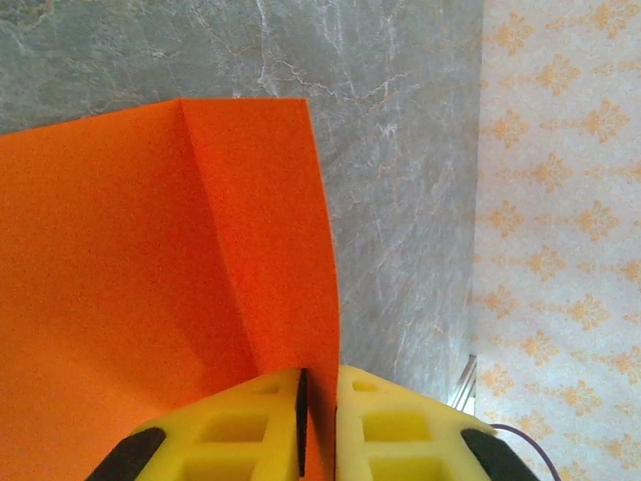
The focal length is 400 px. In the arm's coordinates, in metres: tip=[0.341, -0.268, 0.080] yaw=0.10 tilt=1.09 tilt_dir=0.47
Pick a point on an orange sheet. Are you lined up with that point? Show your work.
Orange sheet: pixel (151, 301)
Where the gripper would land if lowered straight down: (157, 343)
Offset right in the picture ~ -0.001 m
Offset up in the picture ~ 0.014 m
Picture right, in the arm's axes = (cos(yaw), sin(yaw)) = (cos(0.10), sin(0.10)) = (0.995, 0.100)
Picture up, in the arm's axes = (-sin(yaw), cos(yaw)) = (-0.100, 0.995)
Move = offset right * picture right + offset up * picture up = -0.001 * (0.995, 0.100) + 0.014 * (-0.100, 0.995) = (-0.002, 0.014) m
New position = tip + move = (0.341, -0.268) + (-0.002, 0.014) = (0.339, -0.254) m
Length of the move = sqrt((-0.002)**2 + 0.014**2) = 0.014 m
Lined up (within 0.02 m)? 0.014 < 0.02, so yes
